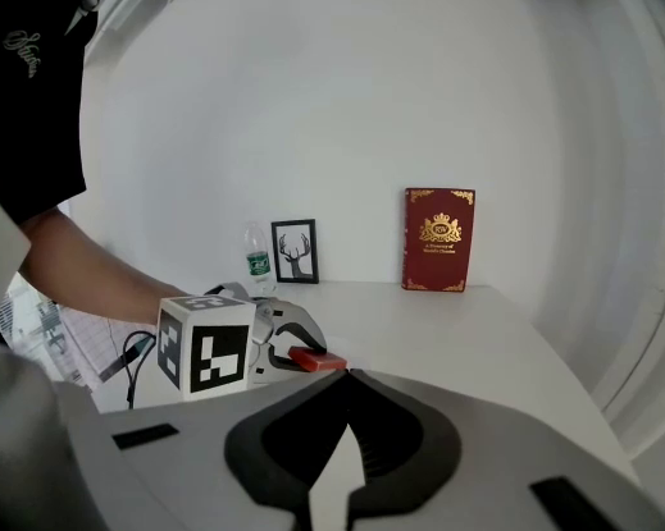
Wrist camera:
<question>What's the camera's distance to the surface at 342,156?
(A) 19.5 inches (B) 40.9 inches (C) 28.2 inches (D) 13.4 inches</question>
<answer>A</answer>
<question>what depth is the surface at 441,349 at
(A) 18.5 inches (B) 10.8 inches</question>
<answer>B</answer>
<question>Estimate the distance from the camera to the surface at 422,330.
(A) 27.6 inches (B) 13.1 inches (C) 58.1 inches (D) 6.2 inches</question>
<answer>B</answer>
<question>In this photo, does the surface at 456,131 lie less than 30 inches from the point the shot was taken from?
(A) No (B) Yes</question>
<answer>B</answer>
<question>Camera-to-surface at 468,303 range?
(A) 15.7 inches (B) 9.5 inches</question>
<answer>A</answer>
